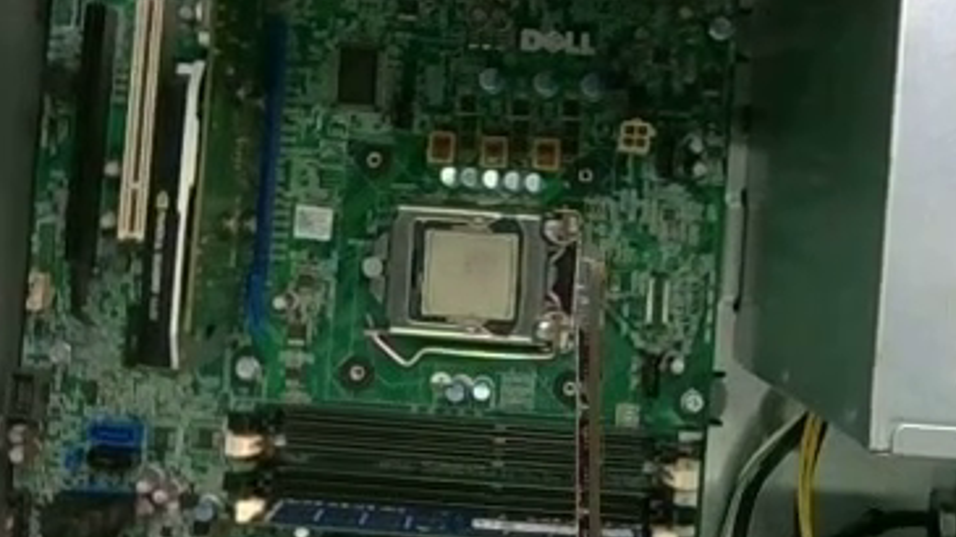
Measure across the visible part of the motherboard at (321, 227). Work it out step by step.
Physical size ≈ 24.3 cm
Opposite edges: (34, 196), (719, 271)
Apparent size = √((719 − 34)² + (271 − 196)²) = 689 px
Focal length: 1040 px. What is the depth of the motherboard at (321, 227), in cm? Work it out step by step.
Distance = focal length × physical size ÷ apparent size = 1040 × 24.3 ÷ 689 = 36.7 cm
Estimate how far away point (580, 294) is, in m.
0.361
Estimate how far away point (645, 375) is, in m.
0.360
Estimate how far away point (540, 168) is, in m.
0.360
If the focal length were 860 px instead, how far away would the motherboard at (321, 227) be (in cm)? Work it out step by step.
Distance = focal length × physical size ÷ apparent size = 860 × 24.3 ÷ 689 = 30.3 cm
